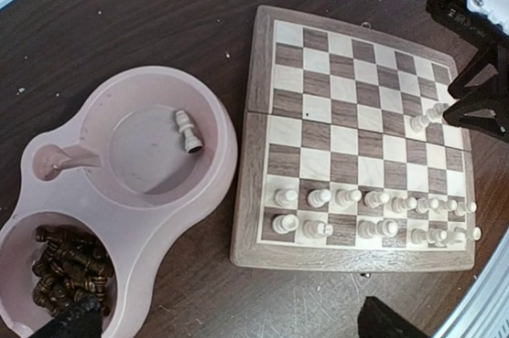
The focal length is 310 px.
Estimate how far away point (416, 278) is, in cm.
28.5
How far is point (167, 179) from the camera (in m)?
0.29
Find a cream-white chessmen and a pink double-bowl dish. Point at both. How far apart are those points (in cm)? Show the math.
Cream-white chessmen: pixel (194, 144), depth: about 28.2 cm
Pink double-bowl dish: pixel (114, 174), depth: about 28.1 cm
Difference in the image plane: about 8.2 cm
Depth difference = 28.2 - 28.1 = 0.1 cm
Total distance = sqrt(difference in the image plane^2 + depth difference^2) = sqrt(8.2^2 + 0.1^2) = 8.2 cm
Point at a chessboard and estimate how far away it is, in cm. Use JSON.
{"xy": [339, 88], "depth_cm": 30.8}
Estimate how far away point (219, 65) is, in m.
0.33
